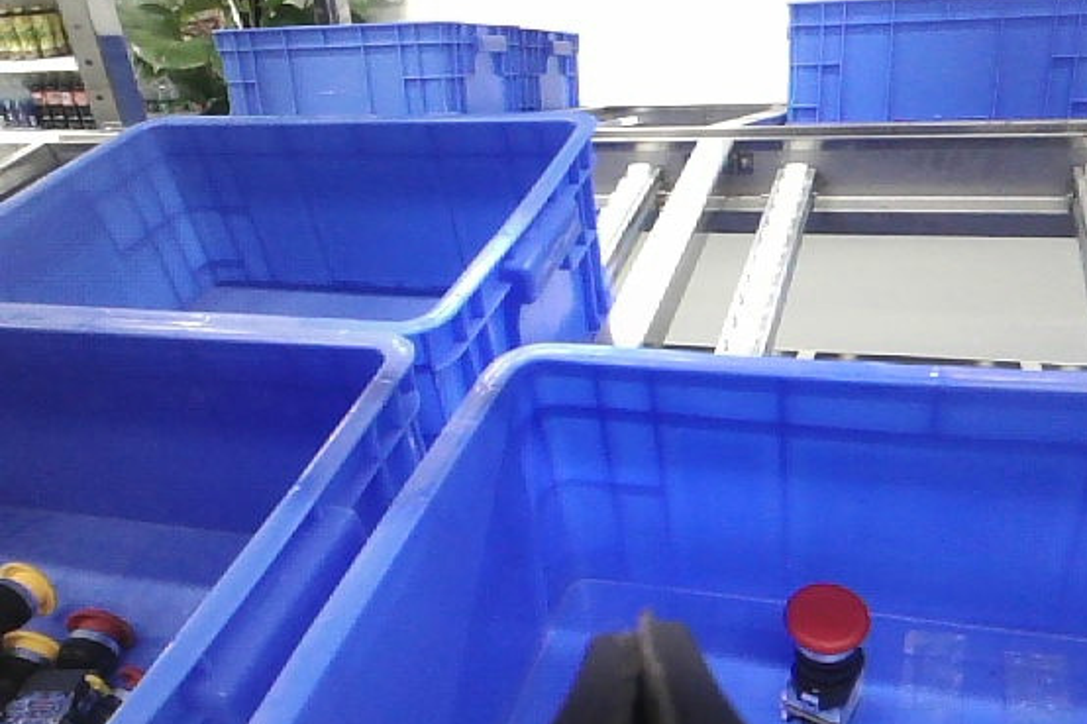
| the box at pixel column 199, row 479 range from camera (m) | 0.618 |
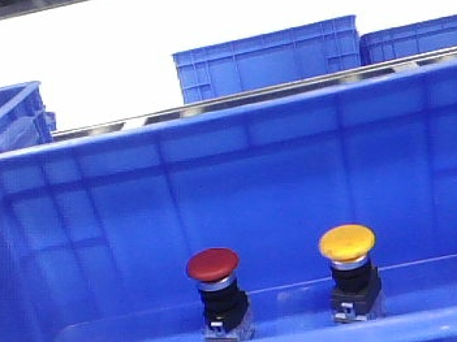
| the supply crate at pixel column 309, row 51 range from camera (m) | 1.478 |
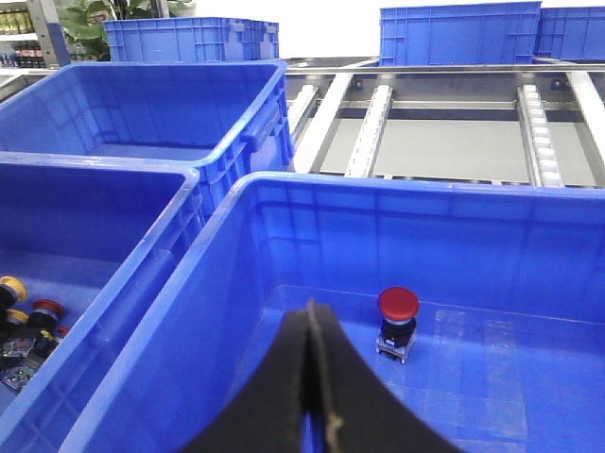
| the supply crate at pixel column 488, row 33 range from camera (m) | 1.310 |
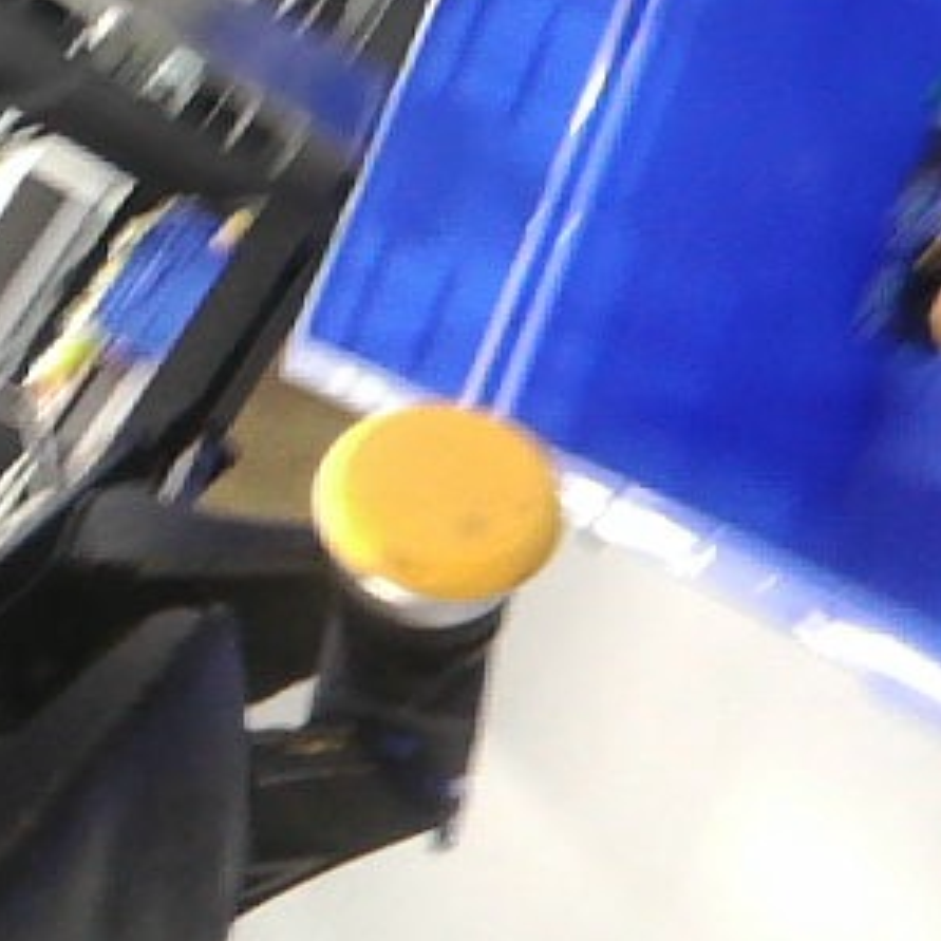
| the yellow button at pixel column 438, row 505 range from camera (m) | 0.242 |
